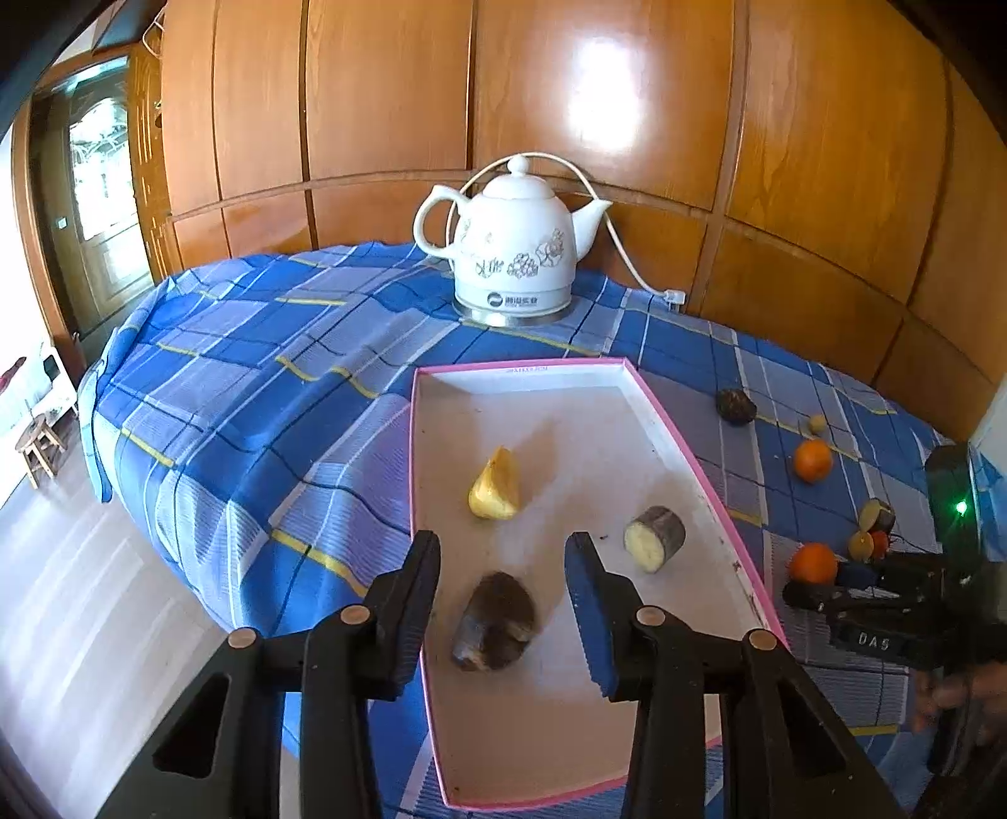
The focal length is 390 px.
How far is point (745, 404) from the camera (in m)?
0.321
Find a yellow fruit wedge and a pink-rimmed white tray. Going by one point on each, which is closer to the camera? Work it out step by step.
Yellow fruit wedge: at (495, 486), depth: about 21.5 cm
Pink-rimmed white tray: at (680, 441), depth: about 25.9 cm
Compare the depths: 21.5 < 25.9
Closer to the camera: yellow fruit wedge
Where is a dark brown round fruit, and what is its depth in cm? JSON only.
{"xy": [495, 620], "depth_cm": 16.6}
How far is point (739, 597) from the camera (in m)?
0.187
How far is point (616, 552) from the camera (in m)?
0.223
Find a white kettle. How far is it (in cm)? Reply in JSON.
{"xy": [515, 252], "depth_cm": 37.4}
